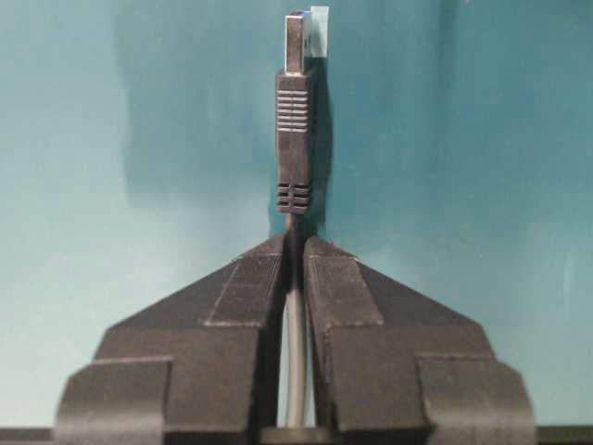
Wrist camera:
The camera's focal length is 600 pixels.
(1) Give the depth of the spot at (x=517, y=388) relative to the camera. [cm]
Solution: Roughly 7.8 centimeters.
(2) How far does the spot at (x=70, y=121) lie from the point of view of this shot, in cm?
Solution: Somewhere near 15.0 centimeters.
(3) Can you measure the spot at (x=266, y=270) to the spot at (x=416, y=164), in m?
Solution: I'd say 0.052 meters.
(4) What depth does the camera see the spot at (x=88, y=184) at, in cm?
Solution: I'd estimate 15.7 centimeters.
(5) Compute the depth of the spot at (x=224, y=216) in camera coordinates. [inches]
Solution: That's 6.3 inches.
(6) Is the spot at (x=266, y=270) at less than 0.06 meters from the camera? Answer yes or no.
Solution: no
